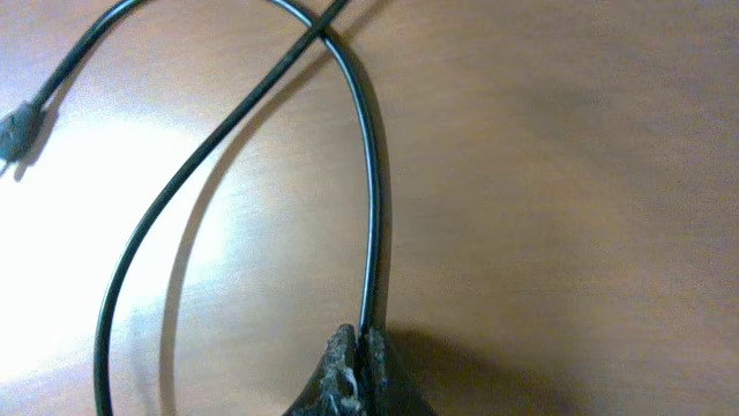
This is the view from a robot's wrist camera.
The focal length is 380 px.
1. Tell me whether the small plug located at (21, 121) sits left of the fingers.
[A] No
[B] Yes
B
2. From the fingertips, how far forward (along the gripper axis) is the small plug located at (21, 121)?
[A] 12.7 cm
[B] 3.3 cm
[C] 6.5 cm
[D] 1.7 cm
C
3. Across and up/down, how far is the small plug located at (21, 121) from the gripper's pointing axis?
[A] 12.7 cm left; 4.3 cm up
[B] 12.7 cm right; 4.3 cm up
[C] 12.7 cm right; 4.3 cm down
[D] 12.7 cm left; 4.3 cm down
A
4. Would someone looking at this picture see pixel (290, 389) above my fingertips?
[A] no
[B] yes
A
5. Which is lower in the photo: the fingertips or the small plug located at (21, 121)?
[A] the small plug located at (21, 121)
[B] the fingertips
B
